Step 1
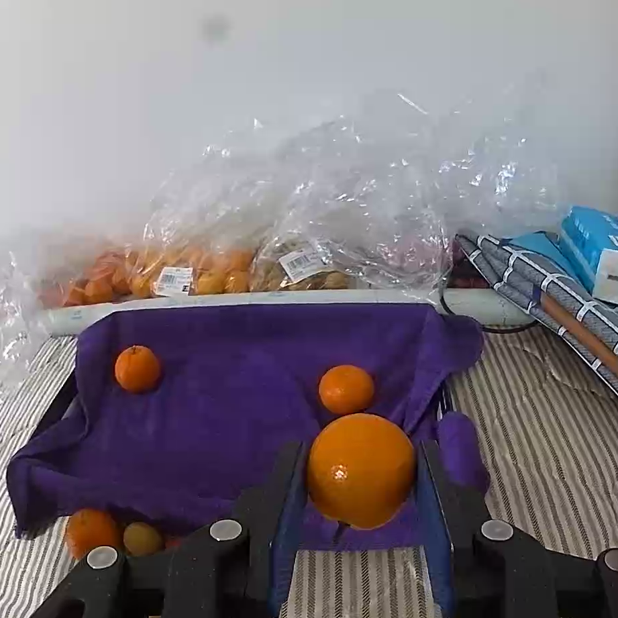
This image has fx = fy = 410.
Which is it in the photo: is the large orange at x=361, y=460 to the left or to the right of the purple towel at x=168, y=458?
Right.

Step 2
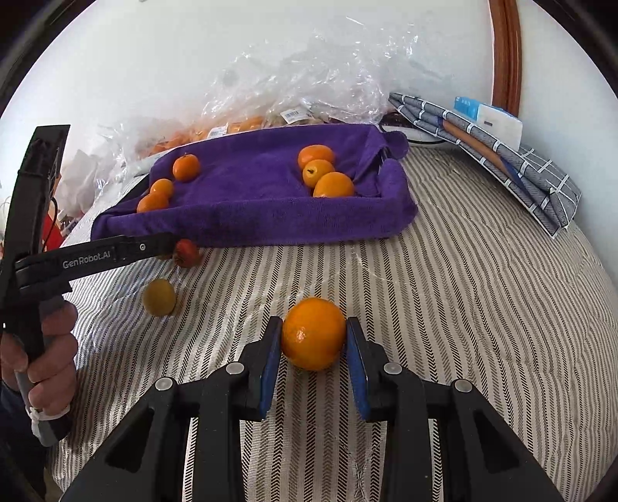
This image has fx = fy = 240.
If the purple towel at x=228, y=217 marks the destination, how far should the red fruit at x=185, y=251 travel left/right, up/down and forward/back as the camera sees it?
Right by 3.7 cm; up by 2.7 cm; forward by 0.2 cm.

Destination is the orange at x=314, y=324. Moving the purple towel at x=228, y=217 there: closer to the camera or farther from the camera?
Closer.

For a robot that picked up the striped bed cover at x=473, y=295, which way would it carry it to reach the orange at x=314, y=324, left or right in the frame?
Left.

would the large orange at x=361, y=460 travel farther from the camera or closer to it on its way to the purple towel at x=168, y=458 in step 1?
Farther.

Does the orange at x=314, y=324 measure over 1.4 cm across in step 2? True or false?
True.

